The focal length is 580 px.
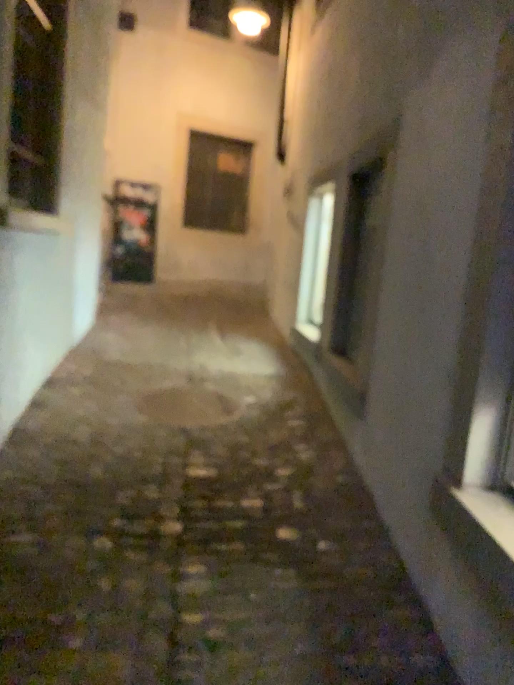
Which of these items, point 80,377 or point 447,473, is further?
point 80,377

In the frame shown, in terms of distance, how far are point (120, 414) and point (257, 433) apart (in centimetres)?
82

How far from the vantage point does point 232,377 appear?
14.5ft

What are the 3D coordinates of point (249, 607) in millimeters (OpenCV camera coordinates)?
(-22, 870, 1865)

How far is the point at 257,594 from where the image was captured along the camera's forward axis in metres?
1.93

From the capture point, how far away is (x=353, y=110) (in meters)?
3.80

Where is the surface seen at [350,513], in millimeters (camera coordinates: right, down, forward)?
(406, 766, 2504)

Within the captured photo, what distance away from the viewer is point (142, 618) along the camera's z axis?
5.85 feet

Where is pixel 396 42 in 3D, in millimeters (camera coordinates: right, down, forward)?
(681, -1420, 2840)

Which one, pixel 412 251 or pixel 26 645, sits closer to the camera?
pixel 26 645

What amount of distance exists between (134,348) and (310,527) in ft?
9.53

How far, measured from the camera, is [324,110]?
4684 millimetres

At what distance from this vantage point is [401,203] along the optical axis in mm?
2533

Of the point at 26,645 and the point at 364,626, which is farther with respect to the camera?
the point at 364,626

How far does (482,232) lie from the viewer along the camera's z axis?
169 cm

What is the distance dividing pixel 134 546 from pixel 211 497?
507 mm

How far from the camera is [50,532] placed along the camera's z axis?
7.05 ft

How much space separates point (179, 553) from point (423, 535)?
2.84 feet

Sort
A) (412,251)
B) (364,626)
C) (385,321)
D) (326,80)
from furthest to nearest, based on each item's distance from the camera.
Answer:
(326,80), (385,321), (412,251), (364,626)

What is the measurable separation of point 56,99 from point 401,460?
3.27 metres

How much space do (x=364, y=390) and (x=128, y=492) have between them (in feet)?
4.10

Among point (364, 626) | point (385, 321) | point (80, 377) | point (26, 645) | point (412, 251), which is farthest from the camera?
point (80, 377)

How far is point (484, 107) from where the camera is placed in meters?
1.73
